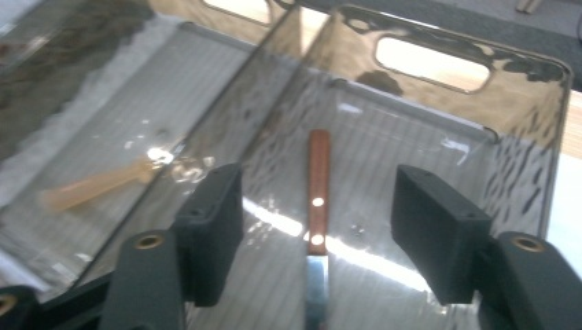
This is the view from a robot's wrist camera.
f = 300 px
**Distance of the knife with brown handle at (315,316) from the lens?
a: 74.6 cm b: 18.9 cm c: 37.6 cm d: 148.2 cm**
b

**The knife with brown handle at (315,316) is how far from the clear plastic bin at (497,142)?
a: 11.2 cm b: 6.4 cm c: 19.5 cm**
c

